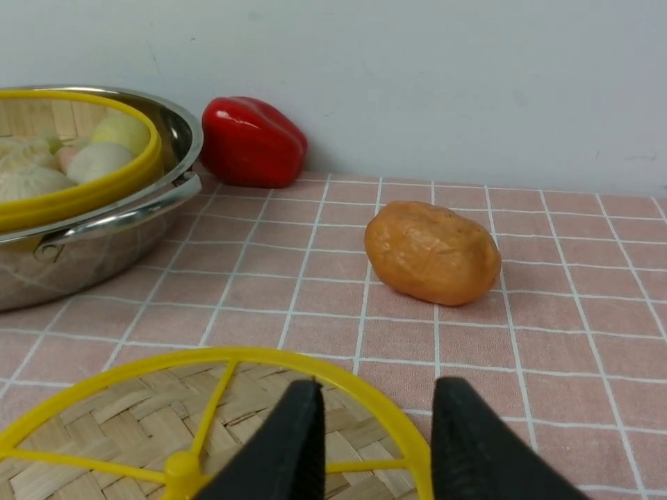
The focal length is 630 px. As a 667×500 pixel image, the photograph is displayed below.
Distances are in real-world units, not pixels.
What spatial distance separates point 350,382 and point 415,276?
3.30 inches

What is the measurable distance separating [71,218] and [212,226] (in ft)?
0.437

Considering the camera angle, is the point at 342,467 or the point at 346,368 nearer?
the point at 342,467

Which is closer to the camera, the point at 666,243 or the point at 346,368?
the point at 346,368

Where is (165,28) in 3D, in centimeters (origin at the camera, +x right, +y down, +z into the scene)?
(-13.2, -17.6, 51.0)

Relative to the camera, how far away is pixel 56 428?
0.297 m

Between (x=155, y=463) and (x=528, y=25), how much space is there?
0.393 m

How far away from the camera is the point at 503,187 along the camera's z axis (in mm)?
540

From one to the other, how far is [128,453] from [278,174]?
0.932 feet

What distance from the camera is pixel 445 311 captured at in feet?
1.269

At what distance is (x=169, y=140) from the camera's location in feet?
1.582

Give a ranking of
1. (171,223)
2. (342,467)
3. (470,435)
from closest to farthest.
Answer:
1. (470,435)
2. (342,467)
3. (171,223)

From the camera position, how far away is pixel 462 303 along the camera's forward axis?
379 millimetres

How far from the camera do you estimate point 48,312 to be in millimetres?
387

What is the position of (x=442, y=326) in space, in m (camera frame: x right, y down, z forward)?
(0.066, 0.046, 0.374)

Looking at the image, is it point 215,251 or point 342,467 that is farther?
point 215,251

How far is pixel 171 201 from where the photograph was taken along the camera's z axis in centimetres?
36.8

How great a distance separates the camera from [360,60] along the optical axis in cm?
50.3

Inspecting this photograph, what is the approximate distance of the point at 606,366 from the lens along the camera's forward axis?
0.345 metres

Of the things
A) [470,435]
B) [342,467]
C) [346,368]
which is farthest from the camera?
[346,368]

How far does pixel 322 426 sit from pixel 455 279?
0.268 m

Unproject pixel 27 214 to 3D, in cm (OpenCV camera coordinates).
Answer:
(-16.7, -1.9, 35.3)

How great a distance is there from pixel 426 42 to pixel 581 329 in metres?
0.249
